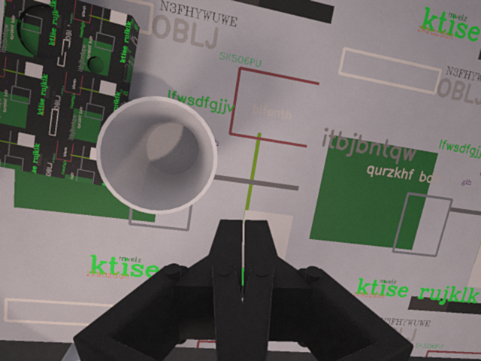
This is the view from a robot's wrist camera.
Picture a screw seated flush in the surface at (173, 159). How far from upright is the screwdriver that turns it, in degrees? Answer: 0 degrees.
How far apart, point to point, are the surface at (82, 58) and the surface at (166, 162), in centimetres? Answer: 13 centimeters.
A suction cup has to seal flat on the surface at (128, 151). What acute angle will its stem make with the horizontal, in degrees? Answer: 8 degrees.
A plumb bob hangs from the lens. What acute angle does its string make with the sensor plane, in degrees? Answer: 77 degrees.
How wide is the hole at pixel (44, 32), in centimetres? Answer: 5 centimeters.
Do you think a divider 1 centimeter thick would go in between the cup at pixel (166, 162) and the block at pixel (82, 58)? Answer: Yes.
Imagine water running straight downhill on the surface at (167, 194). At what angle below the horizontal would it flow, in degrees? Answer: 82 degrees.
